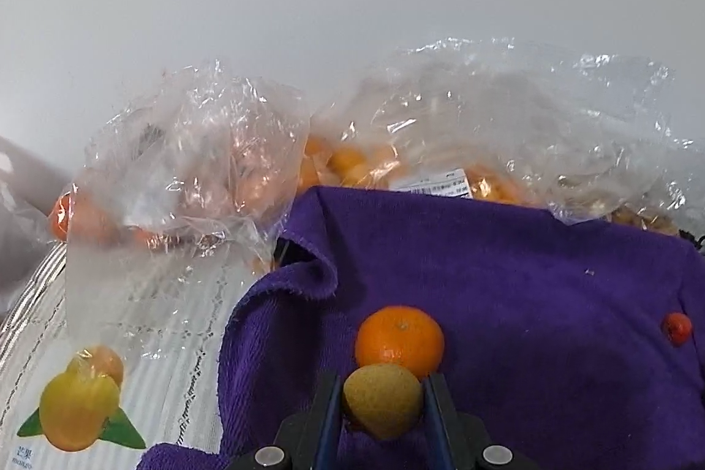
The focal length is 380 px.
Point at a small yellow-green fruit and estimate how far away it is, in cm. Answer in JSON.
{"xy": [381, 406], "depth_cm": 10.5}
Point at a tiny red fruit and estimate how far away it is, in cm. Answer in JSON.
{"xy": [678, 326], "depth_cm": 19.4}
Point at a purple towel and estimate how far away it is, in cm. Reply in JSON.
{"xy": [541, 280], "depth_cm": 23.8}
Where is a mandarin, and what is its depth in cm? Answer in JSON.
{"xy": [400, 342], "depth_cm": 15.9}
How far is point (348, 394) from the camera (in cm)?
10.9
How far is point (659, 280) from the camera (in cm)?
23.8
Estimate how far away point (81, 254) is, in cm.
22.2
